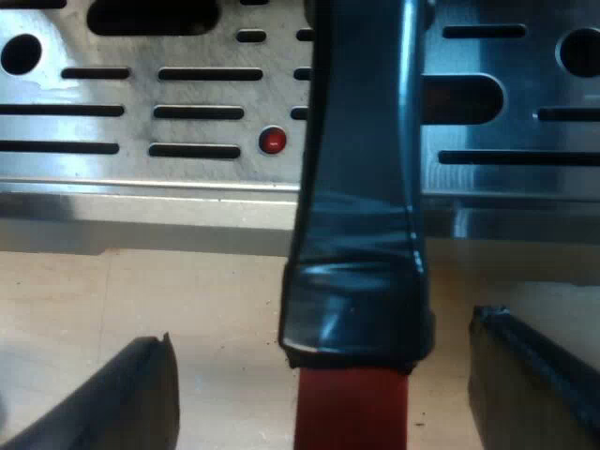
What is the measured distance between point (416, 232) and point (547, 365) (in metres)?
0.03

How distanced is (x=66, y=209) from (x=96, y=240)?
0.076 ft

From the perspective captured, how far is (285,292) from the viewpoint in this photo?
0.10 m

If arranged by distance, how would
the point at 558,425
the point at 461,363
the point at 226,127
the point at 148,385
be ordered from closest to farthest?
the point at 558,425, the point at 148,385, the point at 226,127, the point at 461,363

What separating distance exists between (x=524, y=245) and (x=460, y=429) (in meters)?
0.09

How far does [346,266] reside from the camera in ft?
0.32

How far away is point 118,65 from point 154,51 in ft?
0.05

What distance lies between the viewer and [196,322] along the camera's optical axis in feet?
0.87

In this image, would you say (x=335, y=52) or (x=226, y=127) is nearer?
(x=335, y=52)

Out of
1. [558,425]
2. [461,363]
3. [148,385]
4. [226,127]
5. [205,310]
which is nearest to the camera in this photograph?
[558,425]

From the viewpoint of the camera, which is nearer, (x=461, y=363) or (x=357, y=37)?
(x=357, y=37)

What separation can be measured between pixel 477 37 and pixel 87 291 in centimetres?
20.5

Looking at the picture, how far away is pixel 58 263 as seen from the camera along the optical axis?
0.28 meters

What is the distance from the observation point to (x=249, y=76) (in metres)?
0.22

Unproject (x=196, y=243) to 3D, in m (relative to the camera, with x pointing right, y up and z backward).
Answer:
(-0.046, -0.003, -0.237)

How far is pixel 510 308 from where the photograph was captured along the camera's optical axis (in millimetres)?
243

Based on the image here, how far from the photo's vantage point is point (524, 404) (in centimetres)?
8.9

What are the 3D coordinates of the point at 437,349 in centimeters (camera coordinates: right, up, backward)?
(5.5, -4.8, -24.4)

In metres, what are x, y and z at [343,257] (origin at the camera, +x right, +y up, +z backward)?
(0.006, -0.004, -0.097)

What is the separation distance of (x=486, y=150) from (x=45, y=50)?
0.18 metres

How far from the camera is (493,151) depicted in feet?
0.66

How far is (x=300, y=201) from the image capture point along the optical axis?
0.10 metres
